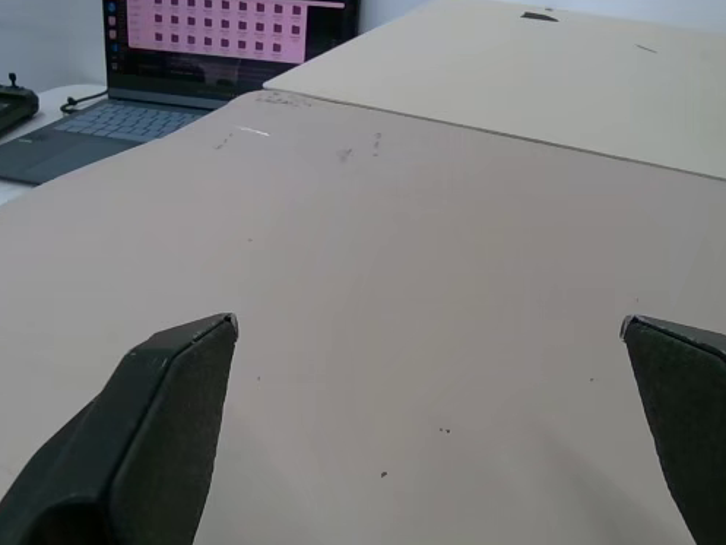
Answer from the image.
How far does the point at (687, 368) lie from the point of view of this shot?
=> roughly 8.1 cm
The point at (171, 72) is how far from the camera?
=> roughly 77.7 cm
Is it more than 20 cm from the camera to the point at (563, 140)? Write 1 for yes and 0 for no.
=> 1
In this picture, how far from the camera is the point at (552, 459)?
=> roughly 12.9 cm
